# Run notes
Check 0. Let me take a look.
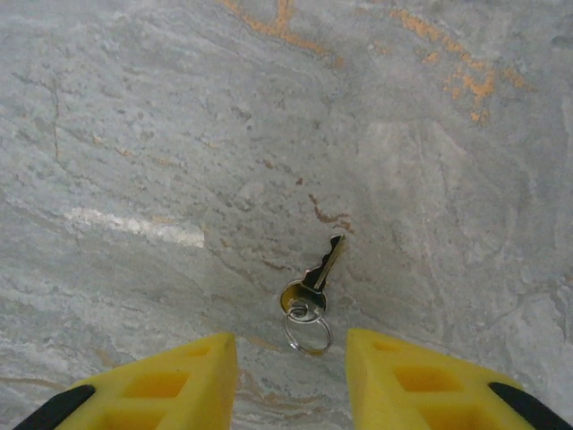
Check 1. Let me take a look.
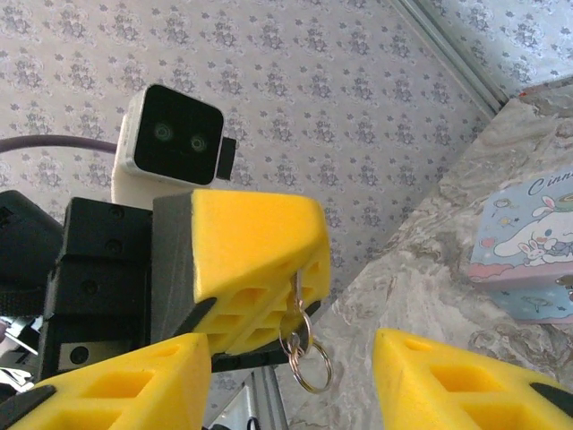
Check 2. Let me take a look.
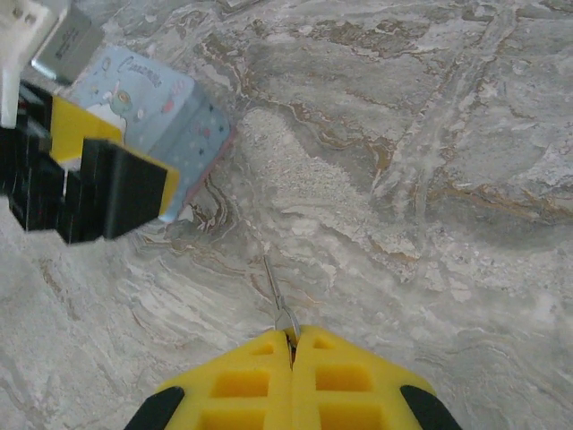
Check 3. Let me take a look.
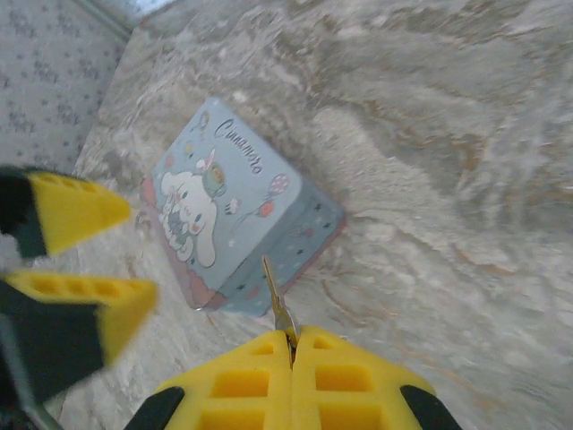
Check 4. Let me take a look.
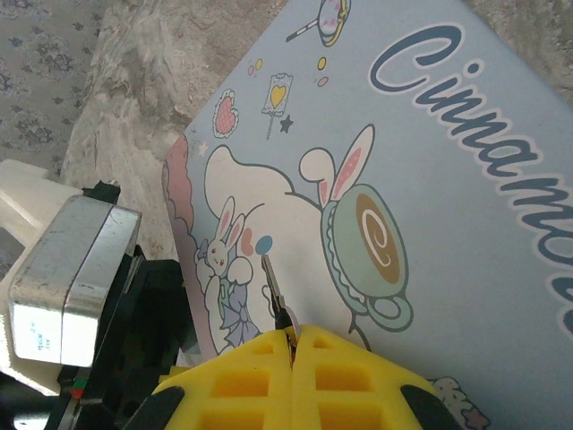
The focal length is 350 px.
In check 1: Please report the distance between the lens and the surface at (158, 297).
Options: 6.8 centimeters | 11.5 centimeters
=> 11.5 centimeters
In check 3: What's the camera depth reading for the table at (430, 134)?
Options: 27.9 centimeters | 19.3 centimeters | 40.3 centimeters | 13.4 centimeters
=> 27.9 centimeters
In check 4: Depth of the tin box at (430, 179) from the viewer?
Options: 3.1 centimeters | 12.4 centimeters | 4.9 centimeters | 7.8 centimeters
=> 7.8 centimeters
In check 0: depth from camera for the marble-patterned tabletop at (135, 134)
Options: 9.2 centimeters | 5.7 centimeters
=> 9.2 centimeters
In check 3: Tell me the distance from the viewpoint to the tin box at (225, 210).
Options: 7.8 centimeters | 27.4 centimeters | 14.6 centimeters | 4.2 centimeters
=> 27.4 centimeters
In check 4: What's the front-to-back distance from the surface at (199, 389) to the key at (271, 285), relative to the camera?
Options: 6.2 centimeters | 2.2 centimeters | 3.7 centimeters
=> 3.7 centimeters
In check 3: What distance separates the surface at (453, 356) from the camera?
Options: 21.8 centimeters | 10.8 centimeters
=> 21.8 centimeters
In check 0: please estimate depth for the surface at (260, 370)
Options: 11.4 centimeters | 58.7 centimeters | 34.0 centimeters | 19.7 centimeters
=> 11.4 centimeters
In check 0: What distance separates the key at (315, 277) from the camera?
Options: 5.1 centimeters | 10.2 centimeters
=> 10.2 centimeters
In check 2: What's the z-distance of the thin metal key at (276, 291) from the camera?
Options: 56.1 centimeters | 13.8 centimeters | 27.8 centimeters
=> 27.8 centimeters
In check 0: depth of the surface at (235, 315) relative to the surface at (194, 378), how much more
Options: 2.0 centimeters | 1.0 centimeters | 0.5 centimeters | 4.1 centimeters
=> 4.1 centimeters
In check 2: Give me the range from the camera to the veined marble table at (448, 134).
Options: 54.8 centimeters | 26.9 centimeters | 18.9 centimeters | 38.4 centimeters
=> 26.9 centimeters
